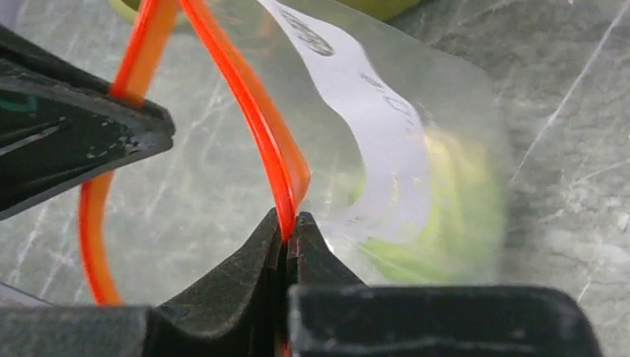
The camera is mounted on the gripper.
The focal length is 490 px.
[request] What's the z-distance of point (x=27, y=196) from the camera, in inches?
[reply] Point (x=27, y=196) sits about 7.3 inches away.
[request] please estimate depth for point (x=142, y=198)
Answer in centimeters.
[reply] I'd say 51.0 centimeters.
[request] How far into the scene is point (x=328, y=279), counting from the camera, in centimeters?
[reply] 9.4 centimeters from the camera.
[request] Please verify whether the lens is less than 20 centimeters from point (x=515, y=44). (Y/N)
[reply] N
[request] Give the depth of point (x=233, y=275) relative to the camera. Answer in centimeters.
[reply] Somewhere near 9.8 centimeters.
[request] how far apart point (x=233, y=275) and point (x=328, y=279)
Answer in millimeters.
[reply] About 19 millimeters apart.
